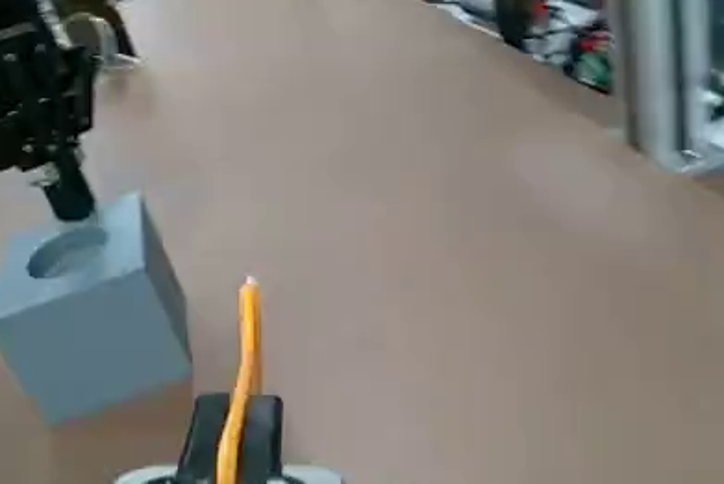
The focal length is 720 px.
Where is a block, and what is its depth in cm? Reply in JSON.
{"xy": [86, 321], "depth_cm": 37.9}
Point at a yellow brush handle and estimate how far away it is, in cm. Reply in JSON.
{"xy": [234, 458], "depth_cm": 12.2}
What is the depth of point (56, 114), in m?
0.420
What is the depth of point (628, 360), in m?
0.335
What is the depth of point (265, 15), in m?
1.061
